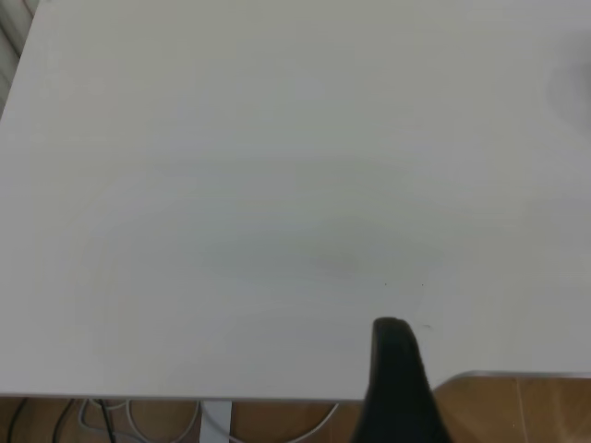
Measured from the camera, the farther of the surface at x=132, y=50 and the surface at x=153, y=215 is the surface at x=132, y=50.
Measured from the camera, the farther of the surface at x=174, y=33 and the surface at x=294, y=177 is the surface at x=174, y=33.
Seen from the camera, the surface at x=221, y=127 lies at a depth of 57.8 cm.
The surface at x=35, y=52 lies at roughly 62.7 cm from the camera.
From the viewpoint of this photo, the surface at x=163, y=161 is 56.2 cm away.
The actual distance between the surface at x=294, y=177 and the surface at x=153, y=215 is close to 13.8 cm.
